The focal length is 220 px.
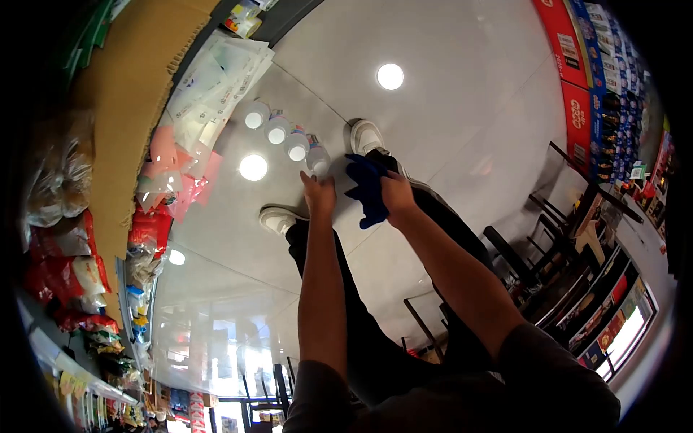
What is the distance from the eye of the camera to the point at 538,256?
1.965m

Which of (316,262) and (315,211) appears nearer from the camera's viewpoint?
(316,262)

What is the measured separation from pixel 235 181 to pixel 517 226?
8.774 ft

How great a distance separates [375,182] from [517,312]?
0.361m

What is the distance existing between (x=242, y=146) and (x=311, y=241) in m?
0.433

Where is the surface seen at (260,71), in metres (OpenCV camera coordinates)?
(-0.189, -0.338, 0.381)

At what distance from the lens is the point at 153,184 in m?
0.380

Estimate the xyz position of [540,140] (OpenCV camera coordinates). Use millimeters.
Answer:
(1207, -515, 889)

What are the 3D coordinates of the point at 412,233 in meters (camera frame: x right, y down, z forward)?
(0.118, 0.017, 0.378)

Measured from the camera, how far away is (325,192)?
1.573ft

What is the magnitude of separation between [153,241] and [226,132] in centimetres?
40.2

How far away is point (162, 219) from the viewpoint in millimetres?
466

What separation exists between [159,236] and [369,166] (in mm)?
592

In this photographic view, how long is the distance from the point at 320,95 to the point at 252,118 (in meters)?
0.273

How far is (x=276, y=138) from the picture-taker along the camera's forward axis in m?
0.444

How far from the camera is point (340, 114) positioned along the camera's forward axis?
62.7 cm

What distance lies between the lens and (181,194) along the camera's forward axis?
0.482 meters

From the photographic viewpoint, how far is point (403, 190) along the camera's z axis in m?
0.391

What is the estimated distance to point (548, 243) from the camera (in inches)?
66.00
